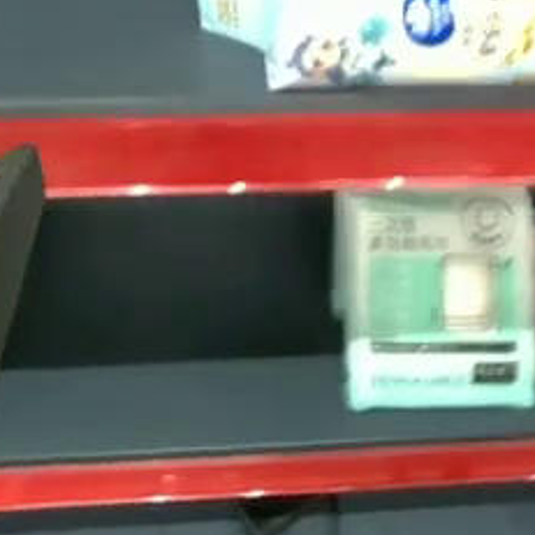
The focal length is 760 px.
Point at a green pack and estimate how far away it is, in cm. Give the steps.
Position in the image: (434, 283)
Opposite edges: (338, 304), (532, 296)
Size in pixels = √((532 - 338)² + (304 - 296)²) = 194 px
True size ≈ 18.0 cm
Depth = focal length · true size / size in pixels = 760 · 18.0 / 194 = 70.5 cm
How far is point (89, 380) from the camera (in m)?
0.688
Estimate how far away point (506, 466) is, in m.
0.688
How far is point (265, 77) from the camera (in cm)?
38.6
